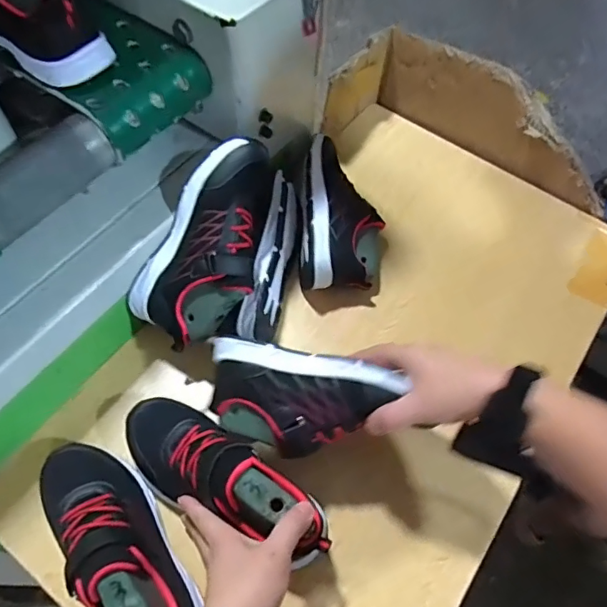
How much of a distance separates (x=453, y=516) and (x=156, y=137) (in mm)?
557

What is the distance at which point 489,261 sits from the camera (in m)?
0.73

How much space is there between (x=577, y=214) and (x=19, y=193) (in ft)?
2.40

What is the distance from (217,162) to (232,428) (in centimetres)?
28.6

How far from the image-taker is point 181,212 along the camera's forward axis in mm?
562

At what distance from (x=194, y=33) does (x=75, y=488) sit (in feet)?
1.58

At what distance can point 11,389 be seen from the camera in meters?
0.50

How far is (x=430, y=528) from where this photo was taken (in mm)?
554

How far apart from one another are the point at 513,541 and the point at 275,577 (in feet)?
3.39

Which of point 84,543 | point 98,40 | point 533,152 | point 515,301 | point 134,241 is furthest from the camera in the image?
point 533,152

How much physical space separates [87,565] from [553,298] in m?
0.62

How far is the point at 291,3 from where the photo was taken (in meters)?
0.54

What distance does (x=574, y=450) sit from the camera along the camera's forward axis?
14.93 inches

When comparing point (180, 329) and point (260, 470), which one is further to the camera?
point (180, 329)

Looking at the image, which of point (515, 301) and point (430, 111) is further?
point (430, 111)

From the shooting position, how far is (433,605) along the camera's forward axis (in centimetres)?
50.9

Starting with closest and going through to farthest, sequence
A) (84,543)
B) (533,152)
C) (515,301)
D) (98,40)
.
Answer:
(84,543) → (98,40) → (515,301) → (533,152)

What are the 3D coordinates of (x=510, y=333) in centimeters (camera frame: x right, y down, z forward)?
(26.2, 3.8, 64.4)

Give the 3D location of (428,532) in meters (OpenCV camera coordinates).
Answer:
(0.136, 0.249, 0.553)

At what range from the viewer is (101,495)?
0.49 m

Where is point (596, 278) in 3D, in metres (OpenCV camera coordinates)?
(0.413, -0.035, 0.716)

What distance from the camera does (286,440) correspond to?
49.6 cm

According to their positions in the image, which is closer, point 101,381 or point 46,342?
point 46,342
